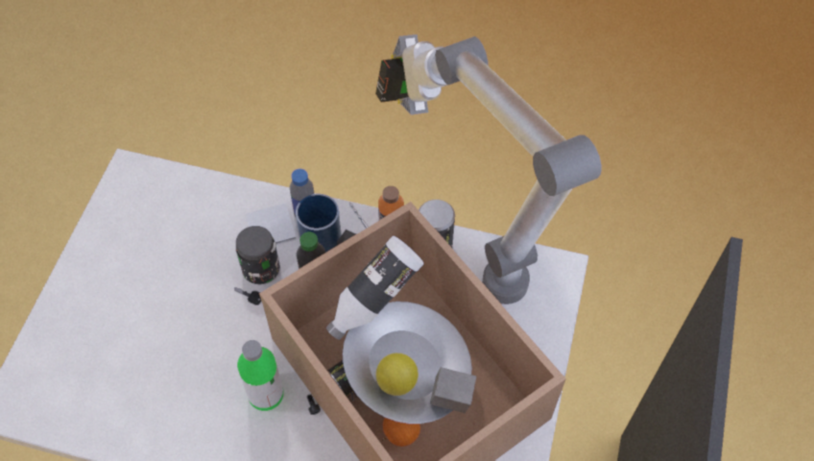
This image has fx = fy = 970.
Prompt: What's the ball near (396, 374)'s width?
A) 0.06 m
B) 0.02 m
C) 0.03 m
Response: A)

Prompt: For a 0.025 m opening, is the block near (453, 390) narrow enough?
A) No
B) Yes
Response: A)

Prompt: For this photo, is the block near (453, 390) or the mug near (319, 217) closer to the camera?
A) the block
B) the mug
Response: A)

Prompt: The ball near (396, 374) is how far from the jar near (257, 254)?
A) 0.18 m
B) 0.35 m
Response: B)

